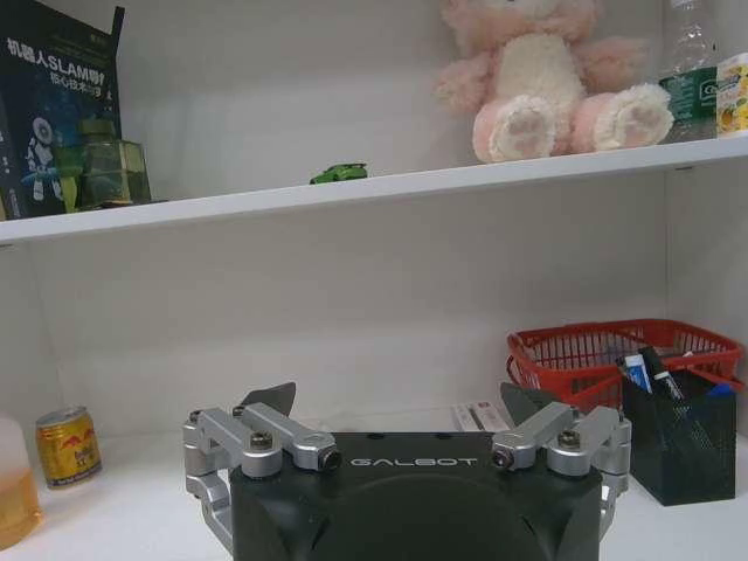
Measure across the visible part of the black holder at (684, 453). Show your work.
Physical size ≈ 12.8 cm
Edge pixels: (676, 372), (690, 502)
Apparent size = √((690 − 676)² + (502 − 372)²) = 131 px
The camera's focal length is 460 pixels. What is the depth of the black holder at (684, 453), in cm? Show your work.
Depth = focal length × physical size ÷ apparent size = 460 × 12.8 ÷ 131 = 44.9 cm
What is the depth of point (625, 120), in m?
0.440
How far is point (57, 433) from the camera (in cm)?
58.8
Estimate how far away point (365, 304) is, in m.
0.695
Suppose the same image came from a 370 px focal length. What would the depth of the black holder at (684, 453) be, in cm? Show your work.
Depth = focal length × physical size ÷ apparent size = 370 × 12.8 ÷ 131 = 36.2 cm
